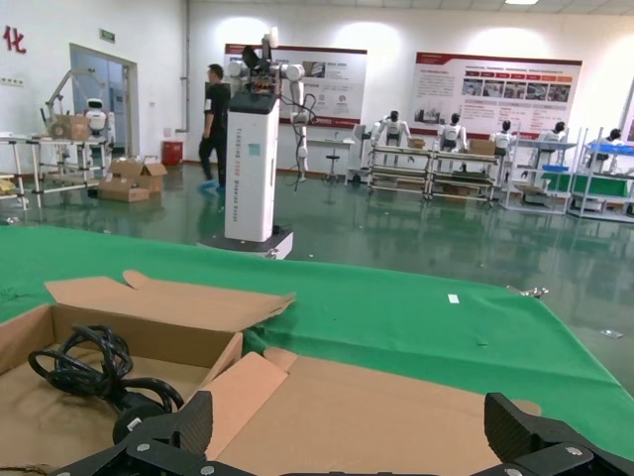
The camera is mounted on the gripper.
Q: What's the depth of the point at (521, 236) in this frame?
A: Somewhere near 14.5 feet.
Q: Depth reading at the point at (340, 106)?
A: Close to 21.9 feet.
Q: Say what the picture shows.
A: The picture shows a robotics workspace with an open cardboard box containing a black cable in front and several robots in the background.
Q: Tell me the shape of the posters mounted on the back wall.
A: The posters are rectangular.
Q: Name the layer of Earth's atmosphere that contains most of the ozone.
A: The stratosphere
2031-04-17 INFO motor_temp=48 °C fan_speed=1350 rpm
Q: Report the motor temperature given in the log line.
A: 48 °C
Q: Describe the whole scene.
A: An open cardboard box holding a coiled black cable sits on a green-covered surface in the foreground. Behind it is a large room with a shiny green floor, a tall white robot with arms, and a person in dark clothes. More robots, shelves and wall posters can be seen toward the back.
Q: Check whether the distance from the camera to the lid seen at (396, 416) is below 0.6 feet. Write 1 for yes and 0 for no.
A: 0
